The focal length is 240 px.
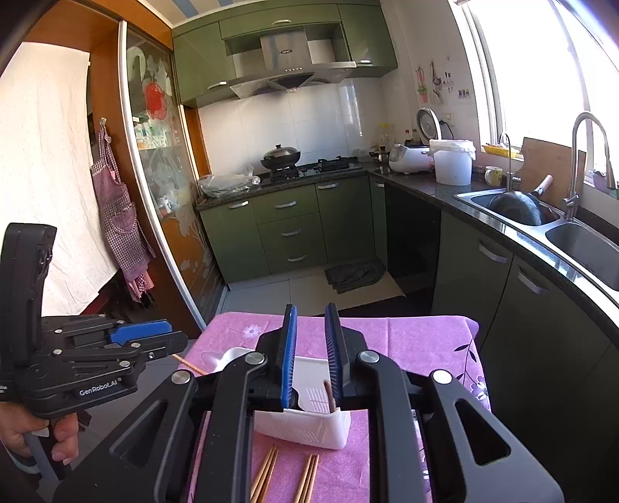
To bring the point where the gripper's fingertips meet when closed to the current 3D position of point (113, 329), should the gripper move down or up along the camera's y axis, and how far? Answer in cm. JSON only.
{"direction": "down", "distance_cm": 2.6}

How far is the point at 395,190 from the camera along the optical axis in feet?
4.097

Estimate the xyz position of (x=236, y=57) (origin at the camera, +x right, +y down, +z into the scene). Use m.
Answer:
(-0.643, -1.788, 1.533)

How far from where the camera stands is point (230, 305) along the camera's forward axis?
182.7 cm

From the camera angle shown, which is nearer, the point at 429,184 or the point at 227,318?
the point at 227,318

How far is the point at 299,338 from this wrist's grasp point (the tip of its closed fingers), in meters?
0.364

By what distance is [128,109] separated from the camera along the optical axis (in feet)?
2.542

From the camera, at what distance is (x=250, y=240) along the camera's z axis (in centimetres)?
179.5

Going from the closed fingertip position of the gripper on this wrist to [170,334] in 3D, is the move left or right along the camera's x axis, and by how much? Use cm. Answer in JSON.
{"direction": "left", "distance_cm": 10.9}

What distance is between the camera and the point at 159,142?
3.833 feet

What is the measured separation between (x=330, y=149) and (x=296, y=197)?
740mm

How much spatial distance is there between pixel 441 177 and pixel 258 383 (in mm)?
1244

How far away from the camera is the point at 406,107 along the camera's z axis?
155.6 cm

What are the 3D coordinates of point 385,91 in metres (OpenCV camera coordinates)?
(0.734, -1.539, 1.761)

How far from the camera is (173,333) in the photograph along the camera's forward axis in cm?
16.1

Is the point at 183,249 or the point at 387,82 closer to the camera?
the point at 183,249

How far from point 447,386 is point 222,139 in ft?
7.547

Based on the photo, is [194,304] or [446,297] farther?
[194,304]

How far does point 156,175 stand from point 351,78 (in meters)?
1.865

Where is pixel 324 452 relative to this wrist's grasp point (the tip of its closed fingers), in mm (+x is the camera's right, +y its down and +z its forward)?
(23, 241, 121)

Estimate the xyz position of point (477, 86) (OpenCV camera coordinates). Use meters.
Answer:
(0.990, -0.986, 0.846)

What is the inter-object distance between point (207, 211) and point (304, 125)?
3.783 feet

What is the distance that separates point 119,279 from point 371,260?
2431 mm

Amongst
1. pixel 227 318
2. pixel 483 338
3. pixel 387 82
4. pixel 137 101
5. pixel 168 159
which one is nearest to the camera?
pixel 227 318

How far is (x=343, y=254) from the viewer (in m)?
1.938

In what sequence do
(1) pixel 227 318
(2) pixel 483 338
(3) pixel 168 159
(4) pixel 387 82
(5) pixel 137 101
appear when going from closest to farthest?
(1) pixel 227 318
(2) pixel 483 338
(5) pixel 137 101
(3) pixel 168 159
(4) pixel 387 82

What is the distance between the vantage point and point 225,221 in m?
1.702
